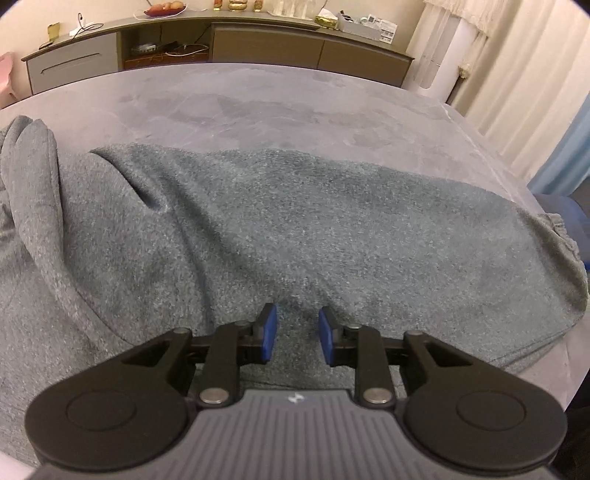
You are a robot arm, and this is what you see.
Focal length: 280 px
How far away from the viewer does pixel (122, 308) sit in millimetres? 128 millimeters.
Need the closer of pixel (357, 396) and pixel (229, 235) to the camera. Pixel (357, 396).
What depth would a depth sensor at the camera report for pixel (292, 22) in millimetres? 1029 millimeters.
Pixel (112, 215) vs pixel (224, 139): is the first one farther from the camera? No.
What's the camera depth reading for pixel (294, 111) in millimetres? 342 millimeters.
How far off is pixel (122, 308) from pixel (292, 22) in millimetres? 1493 millimeters.
